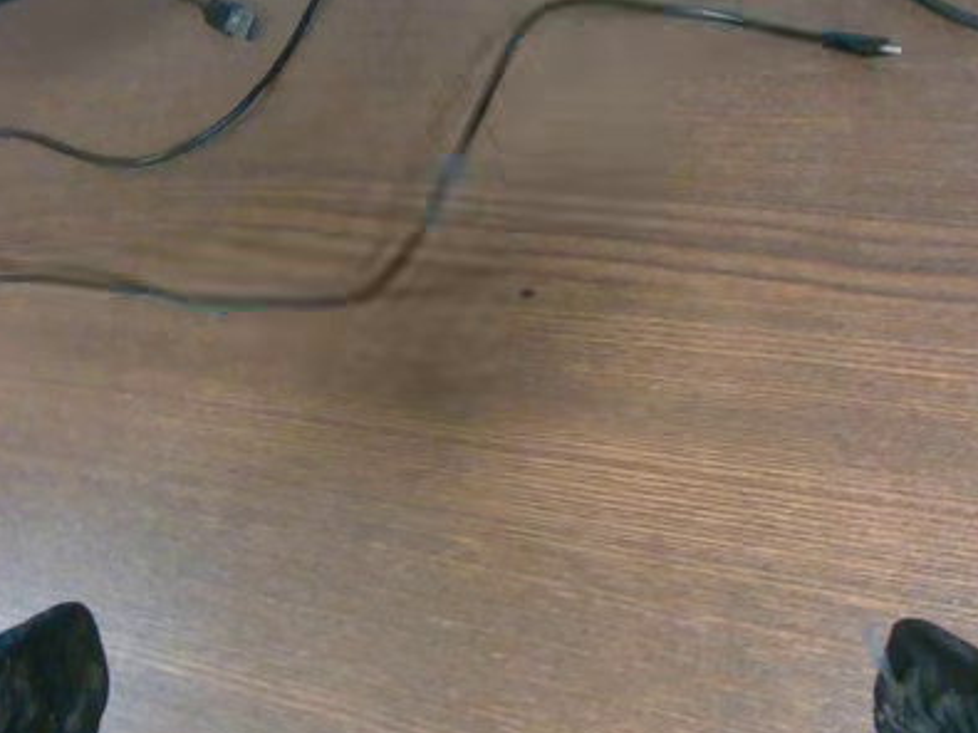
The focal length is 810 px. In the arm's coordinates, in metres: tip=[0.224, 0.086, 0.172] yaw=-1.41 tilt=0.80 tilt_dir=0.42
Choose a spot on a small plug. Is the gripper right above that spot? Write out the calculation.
Small plug: at (233, 18)
Where the gripper would land: (642, 647)
Gap right in the picture ≈ -0.185 m
Gap up in the picture ≈ 0.293 m
Picture right, in the arm's axes = (cos(yaw), sin(yaw)) = (cos(-1.41), sin(-1.41)) = (0.160, -0.987)
Picture up, in the arm's axes = (-sin(yaw), cos(yaw)) = (0.987, 0.160)
Move = gap right × picture right + gap up × picture up = -0.185 × (0.160, -0.987) + 0.293 × (0.987, 0.160) = (0.260, 0.229) m
Target = tip + move = (0.224, 0.086) + (0.260, 0.229) = (0.484, 0.315) m
Distance to move = √(0.260² + 0.229²) = 0.346 m
Lined up (within 0.02 m)? 0.346 ≥ 0.02, so no
